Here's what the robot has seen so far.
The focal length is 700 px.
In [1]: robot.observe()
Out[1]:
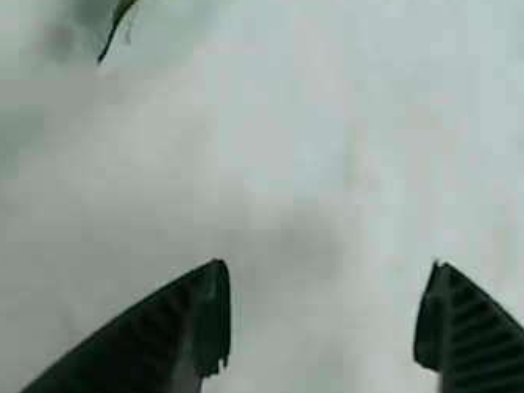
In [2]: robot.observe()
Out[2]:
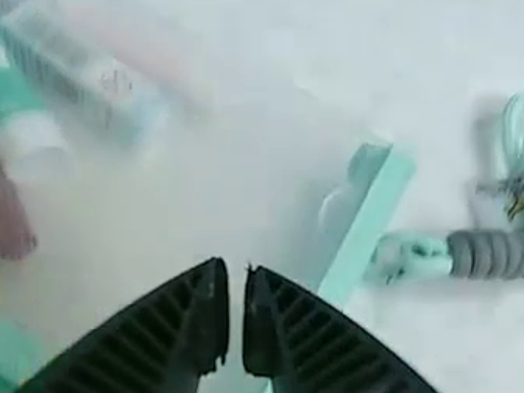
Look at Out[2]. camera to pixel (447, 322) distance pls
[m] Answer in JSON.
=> {"result_m": 0.219}
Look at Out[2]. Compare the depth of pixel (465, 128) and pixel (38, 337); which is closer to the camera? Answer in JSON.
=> {"result": "pixel (38, 337)"}
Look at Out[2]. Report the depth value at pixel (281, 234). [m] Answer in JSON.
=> {"result_m": 0.223}
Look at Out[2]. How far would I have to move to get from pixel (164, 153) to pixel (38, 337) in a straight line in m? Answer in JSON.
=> {"result_m": 0.071}
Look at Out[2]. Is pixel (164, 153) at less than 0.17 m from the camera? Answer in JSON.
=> {"result": false}
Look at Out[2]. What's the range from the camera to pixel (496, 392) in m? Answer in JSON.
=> {"result_m": 0.210}
